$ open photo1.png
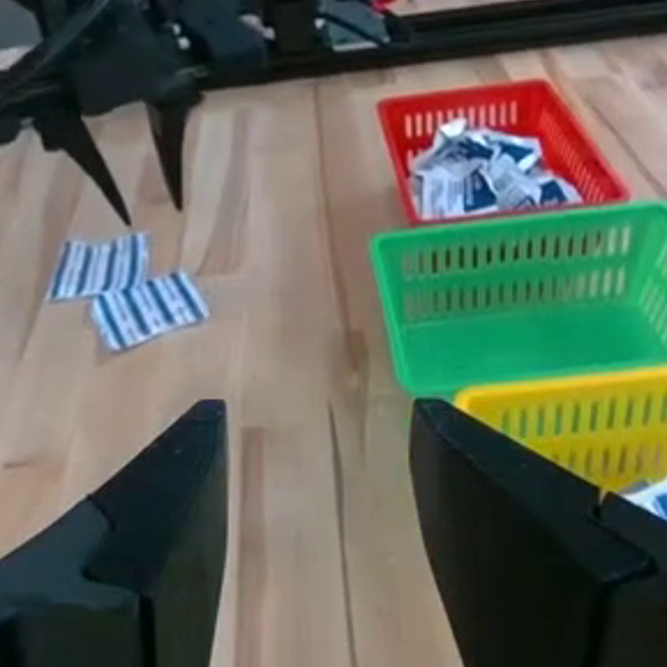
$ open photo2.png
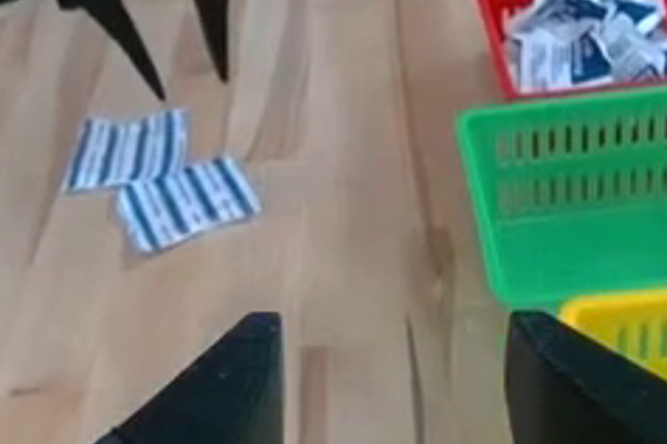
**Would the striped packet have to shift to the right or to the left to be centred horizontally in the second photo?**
Right.

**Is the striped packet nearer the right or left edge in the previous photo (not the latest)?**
Left.

